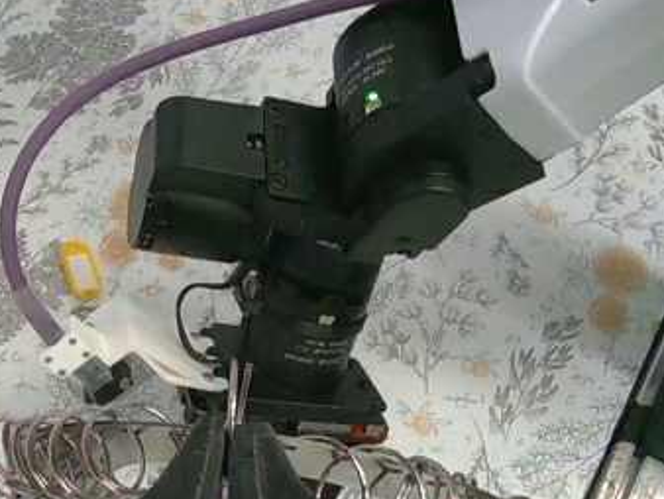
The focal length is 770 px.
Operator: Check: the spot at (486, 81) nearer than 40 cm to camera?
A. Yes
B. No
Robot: A.
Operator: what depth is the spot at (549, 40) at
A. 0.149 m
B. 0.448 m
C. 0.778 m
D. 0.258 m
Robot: D.
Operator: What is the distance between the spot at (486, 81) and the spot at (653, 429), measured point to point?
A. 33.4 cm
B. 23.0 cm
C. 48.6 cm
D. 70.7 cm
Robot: A.
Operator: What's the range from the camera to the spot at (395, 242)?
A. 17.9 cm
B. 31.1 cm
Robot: B.
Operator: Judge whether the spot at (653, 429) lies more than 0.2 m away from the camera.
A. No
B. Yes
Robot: B.
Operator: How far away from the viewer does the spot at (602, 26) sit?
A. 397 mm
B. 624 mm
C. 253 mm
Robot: C.
